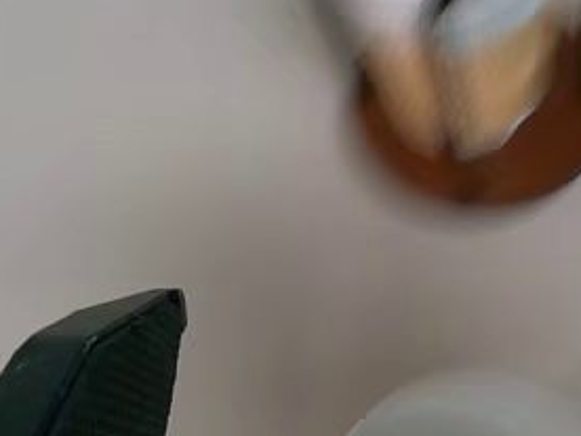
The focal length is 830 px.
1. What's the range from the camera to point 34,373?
Depth: 7.5 centimeters.
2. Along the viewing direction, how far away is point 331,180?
Its depth is about 33.5 centimeters.
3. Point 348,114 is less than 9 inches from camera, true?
no
